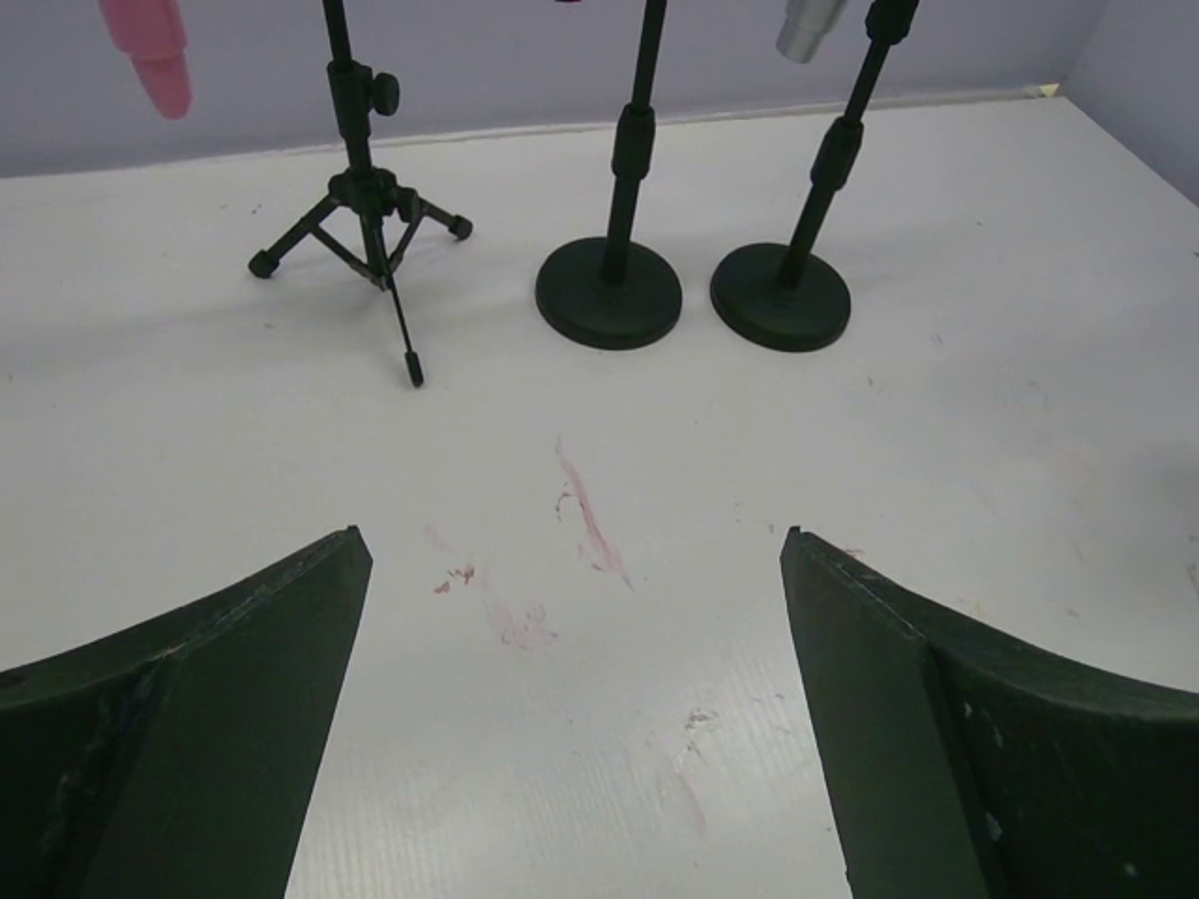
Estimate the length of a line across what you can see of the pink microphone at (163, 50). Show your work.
Actual size ≈ 2.7 cm
Edge pixels: (133, 62), (185, 42)
Size in pixels = √((185 − 133)² + (62 − 42)²) = 56 px
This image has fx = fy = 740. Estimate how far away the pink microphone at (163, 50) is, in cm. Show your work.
Depth = focal length × actual size / size in pixels = 740 × 2.7 / 56 = 35.7 cm
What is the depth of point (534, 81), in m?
0.655
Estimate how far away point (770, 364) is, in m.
0.536
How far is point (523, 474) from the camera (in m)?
0.455
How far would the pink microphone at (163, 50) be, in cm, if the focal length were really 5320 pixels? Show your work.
Depth = focal length × actual size / size in pixels = 5320 × 2.7 / 56 = 256.5 cm
